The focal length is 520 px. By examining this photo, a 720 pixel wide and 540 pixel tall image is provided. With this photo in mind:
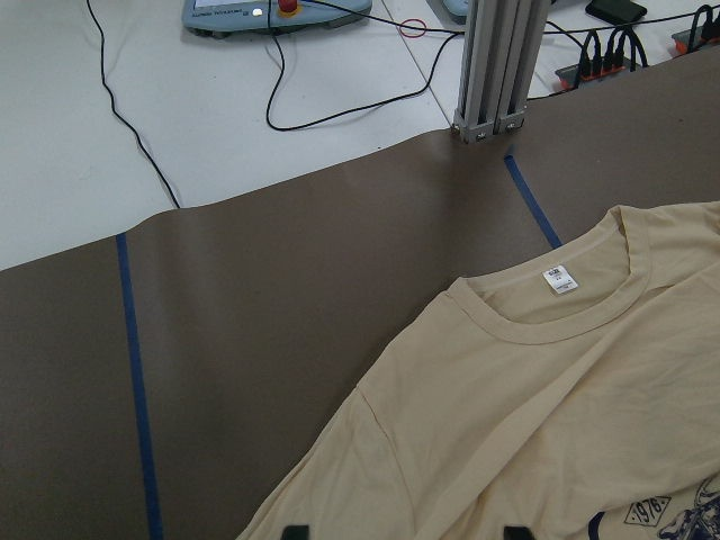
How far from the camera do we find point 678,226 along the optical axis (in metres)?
0.478

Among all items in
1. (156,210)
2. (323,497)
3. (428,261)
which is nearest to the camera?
(323,497)

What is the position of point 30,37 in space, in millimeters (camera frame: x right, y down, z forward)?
(-552, -385, 864)

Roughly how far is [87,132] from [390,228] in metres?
0.516

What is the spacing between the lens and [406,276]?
0.480 m

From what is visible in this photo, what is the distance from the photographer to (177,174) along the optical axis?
27.49 inches

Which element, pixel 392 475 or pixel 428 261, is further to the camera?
pixel 428 261

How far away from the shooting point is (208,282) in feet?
1.624

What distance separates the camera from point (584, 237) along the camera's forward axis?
1.581 feet

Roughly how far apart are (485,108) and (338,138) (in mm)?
250

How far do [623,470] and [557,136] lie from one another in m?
0.324

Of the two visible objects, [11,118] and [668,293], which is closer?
[668,293]

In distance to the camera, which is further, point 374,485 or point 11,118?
point 11,118

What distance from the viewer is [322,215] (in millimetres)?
519

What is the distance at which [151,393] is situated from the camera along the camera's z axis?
450 millimetres

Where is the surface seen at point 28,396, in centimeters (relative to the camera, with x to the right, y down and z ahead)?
(-29.4, 11.3, 45.8)

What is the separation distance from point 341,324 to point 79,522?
259 millimetres

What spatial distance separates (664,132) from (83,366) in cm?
60.6

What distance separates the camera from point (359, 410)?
1.394 ft

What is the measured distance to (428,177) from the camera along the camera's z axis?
0.529 metres

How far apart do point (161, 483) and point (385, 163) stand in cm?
35.9

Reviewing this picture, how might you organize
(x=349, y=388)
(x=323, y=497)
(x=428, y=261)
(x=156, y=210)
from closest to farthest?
(x=323, y=497) < (x=349, y=388) < (x=428, y=261) < (x=156, y=210)

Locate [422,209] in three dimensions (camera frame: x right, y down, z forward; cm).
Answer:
(6.0, -5.8, 51.1)
